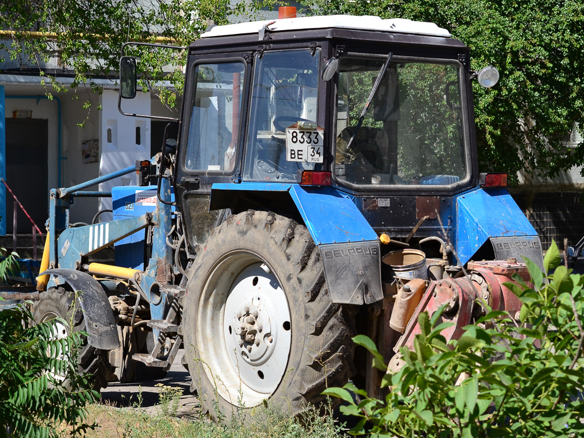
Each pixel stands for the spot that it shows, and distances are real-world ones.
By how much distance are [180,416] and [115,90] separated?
64.7 feet

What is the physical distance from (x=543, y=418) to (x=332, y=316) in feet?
16.4

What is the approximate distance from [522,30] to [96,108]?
40.0 ft

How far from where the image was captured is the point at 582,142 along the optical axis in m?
26.1

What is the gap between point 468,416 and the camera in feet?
12.5

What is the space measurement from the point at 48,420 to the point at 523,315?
388 centimetres

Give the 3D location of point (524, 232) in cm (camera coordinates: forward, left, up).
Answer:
(999, -156, -9)

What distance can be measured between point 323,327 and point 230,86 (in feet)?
9.41

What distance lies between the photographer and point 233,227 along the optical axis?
392 inches

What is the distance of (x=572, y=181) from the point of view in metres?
35.9

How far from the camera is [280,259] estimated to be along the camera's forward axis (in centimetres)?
916

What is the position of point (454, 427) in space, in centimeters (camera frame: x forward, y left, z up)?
(383, -42, -54)

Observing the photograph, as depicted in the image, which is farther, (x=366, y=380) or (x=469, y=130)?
(x=469, y=130)

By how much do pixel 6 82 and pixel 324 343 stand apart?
20671 millimetres

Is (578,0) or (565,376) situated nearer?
(565,376)

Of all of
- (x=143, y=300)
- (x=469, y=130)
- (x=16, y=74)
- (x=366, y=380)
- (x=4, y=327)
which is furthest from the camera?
(x=16, y=74)

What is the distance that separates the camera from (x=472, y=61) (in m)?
21.5

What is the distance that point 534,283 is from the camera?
395 cm

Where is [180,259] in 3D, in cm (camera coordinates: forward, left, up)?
(1225, 92, -33)

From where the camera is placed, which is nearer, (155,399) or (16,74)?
(155,399)

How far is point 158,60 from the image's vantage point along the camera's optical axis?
75.4 ft

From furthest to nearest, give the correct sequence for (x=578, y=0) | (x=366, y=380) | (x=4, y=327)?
(x=578, y=0)
(x=366, y=380)
(x=4, y=327)

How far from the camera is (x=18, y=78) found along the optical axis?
93.5ft
